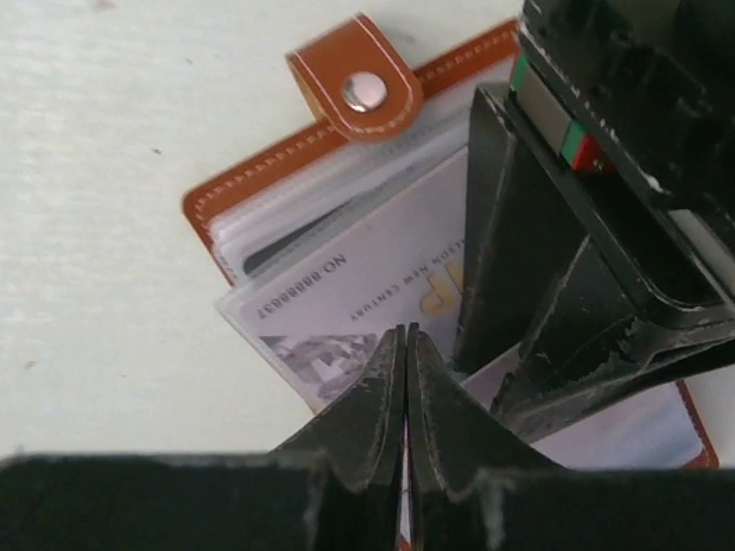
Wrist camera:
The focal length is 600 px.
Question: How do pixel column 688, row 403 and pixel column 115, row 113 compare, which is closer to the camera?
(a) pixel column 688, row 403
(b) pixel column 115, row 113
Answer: b

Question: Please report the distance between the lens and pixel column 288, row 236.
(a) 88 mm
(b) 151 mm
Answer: b

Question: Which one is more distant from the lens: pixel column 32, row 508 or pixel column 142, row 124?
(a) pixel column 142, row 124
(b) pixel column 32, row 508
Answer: a

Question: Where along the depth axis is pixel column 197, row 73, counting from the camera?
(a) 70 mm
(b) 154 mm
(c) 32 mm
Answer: b

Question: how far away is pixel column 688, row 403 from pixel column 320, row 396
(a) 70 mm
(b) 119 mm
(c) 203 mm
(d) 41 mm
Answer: b

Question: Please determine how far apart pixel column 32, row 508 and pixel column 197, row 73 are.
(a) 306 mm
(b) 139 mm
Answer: b

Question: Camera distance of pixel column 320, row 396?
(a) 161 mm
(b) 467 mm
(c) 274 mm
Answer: a

